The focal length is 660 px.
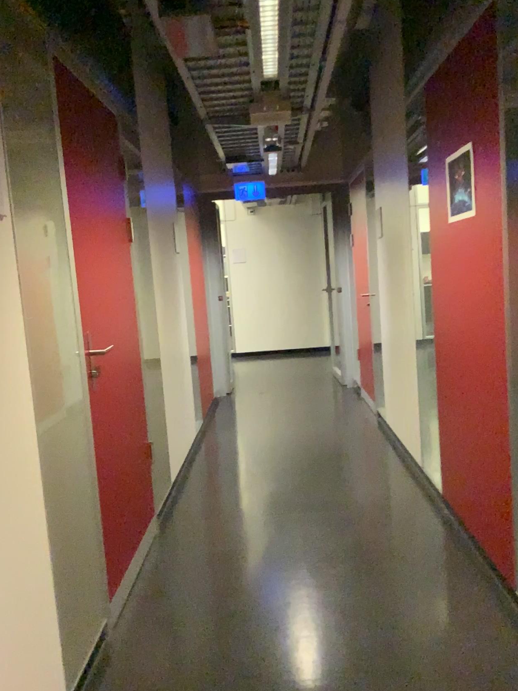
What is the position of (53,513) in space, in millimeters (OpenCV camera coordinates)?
(-607, 494, 1958)

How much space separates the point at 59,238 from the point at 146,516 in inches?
67.1

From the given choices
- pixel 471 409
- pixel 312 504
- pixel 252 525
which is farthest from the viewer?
pixel 312 504

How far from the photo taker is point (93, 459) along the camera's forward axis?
2.40 meters

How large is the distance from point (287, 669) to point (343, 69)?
2927 mm

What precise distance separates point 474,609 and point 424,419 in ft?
5.15

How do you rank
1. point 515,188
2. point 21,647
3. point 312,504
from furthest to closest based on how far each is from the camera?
point 312,504 → point 515,188 → point 21,647

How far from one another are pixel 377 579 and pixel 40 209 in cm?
194

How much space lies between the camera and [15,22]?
6.56 feet

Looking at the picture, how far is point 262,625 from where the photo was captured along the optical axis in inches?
95.8

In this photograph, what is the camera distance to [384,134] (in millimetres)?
4295

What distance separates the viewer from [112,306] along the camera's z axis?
109 inches

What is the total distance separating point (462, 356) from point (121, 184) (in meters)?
1.79

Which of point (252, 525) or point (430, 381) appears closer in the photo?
point (252, 525)

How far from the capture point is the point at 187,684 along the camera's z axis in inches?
83.7

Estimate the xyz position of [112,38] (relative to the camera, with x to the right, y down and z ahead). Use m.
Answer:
(-0.82, -1.72, 3.70)

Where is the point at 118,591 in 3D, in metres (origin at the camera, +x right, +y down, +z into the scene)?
(-0.58, 1.01, 2.73)

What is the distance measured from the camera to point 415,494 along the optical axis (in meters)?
3.69

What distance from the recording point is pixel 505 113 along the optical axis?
2162 mm

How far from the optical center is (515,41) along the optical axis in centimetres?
214

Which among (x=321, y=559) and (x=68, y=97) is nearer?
(x=68, y=97)

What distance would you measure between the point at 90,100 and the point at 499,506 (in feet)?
7.50

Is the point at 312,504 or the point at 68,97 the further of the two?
the point at 312,504
